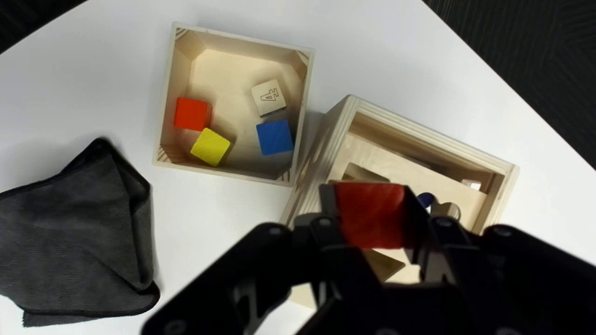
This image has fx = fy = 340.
Q1. If arms enter from the left and right edges of the photo and the nearer arm always does the grasp, should the left arm take the red block at pixel (193, 110)?
A1. yes

Q2. If something struck the red block at pixel (193, 110) on its right as seen in the photo, would the red block at pixel (193, 110) move toward the edge or the middle of the frame?
A2. the edge

